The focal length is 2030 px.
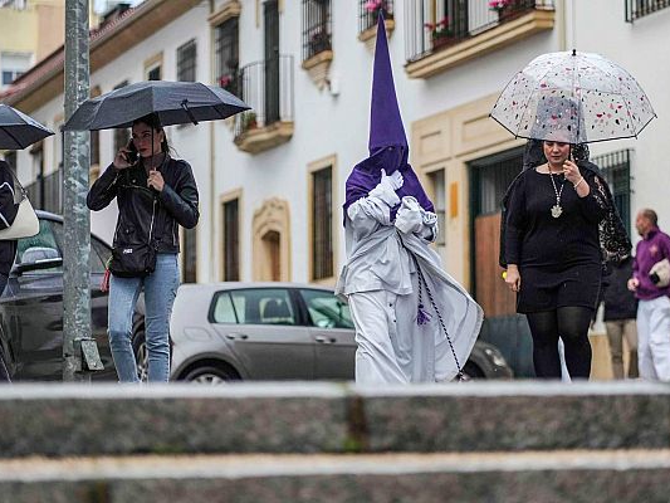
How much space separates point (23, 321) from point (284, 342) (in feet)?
18.5

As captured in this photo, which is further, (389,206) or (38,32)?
(38,32)

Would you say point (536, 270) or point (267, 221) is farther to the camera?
point (267, 221)

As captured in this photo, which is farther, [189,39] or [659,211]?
[189,39]

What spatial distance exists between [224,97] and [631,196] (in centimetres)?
1105

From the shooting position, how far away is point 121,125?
1128 cm

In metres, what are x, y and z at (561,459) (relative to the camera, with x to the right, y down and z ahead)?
(0.54, 0.49, 4.83)

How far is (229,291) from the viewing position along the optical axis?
19236mm

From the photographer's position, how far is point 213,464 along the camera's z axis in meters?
4.60

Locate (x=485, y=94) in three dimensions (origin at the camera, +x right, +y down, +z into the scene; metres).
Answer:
(1.93, -2.00, 26.02)

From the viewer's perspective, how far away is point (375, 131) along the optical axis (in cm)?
1160

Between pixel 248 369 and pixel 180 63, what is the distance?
845 inches

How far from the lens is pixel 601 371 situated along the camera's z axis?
22.6 metres

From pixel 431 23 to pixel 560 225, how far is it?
1720 centimetres

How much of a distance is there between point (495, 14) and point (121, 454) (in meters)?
21.1

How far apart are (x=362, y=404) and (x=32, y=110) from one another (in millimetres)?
48899

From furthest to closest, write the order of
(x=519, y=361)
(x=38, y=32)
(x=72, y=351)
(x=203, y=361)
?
1. (x=38, y=32)
2. (x=519, y=361)
3. (x=203, y=361)
4. (x=72, y=351)

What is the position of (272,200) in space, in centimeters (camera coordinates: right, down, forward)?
(-106, -86, 3417)

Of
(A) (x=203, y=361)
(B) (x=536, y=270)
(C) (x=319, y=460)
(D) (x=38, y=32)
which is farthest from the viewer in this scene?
(D) (x=38, y=32)

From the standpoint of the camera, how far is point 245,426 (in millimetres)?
4661

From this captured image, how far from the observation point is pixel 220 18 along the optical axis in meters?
36.9

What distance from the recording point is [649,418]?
197 inches

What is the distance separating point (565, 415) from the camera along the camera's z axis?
193 inches
